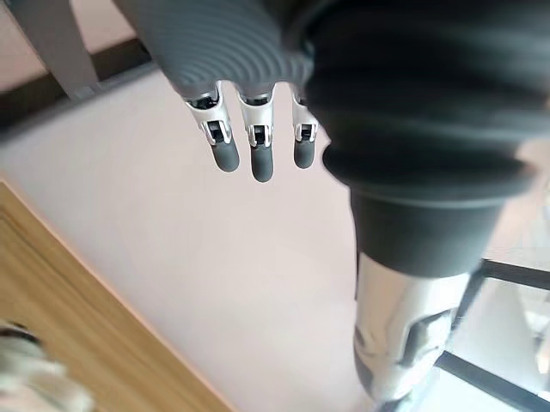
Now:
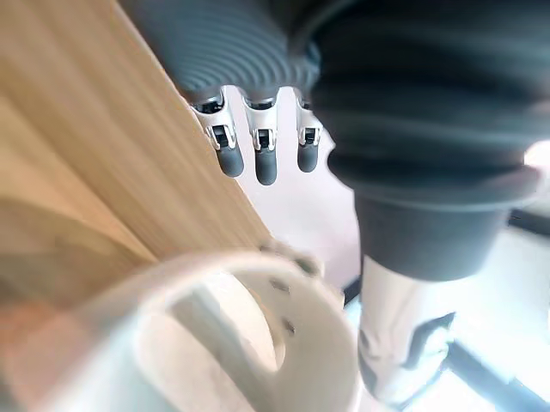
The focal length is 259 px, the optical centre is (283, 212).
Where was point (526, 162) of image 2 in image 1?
on the gripper
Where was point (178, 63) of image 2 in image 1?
on the gripper
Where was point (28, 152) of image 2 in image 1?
out of view
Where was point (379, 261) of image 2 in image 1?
on the gripper
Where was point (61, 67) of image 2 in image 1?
out of view
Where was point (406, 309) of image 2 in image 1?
on the gripper
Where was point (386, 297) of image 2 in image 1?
on the gripper
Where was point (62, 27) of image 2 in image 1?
out of view
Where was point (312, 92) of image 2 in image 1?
on the gripper
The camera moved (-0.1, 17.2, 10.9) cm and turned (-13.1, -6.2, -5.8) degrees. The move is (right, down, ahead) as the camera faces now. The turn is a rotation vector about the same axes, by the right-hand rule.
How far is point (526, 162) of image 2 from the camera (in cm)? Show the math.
Same point in image 1: it moves with the camera, so can't triangulate
Estimated depth ≈ 4.5 cm
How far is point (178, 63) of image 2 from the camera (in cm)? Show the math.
Same point in image 1: it moves with the camera, so can't triangulate
Estimated depth ≈ 6.1 cm
